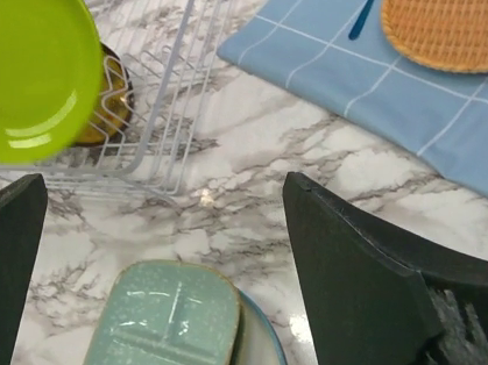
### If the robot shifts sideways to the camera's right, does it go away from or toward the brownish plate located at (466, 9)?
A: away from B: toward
B

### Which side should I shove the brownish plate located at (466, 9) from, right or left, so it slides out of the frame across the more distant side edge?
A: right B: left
A

